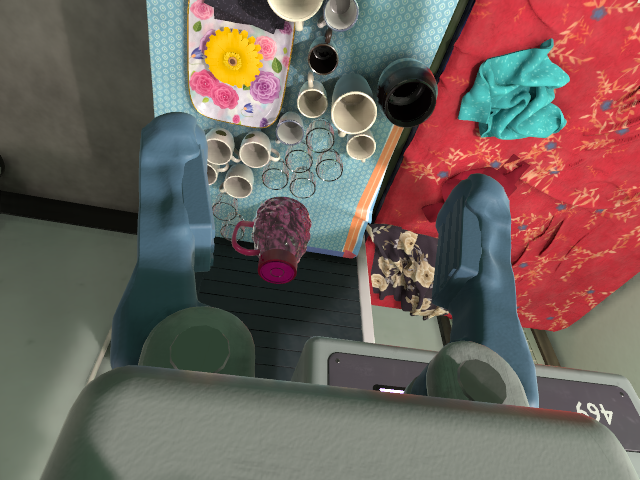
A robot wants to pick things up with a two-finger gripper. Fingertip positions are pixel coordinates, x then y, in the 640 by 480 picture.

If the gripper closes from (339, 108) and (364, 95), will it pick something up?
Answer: No

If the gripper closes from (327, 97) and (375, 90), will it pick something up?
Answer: Yes

